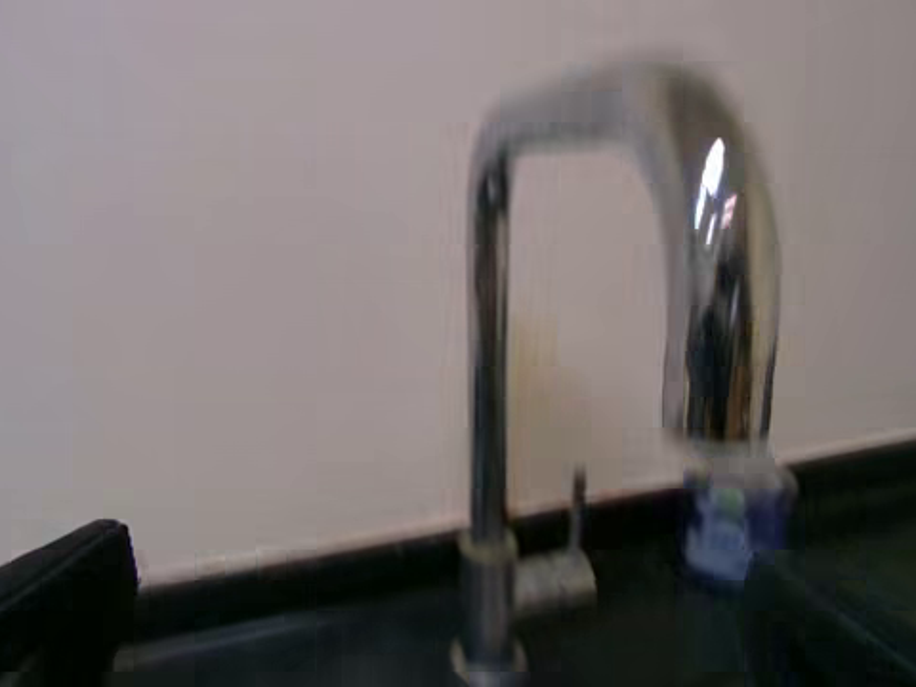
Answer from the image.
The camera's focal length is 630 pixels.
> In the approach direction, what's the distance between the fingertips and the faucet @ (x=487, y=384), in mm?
255 millimetres
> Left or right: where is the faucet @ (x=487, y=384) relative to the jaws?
right
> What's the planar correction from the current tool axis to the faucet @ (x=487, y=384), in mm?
26 millimetres right; 122 millimetres down
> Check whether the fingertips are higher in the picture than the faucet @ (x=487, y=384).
no
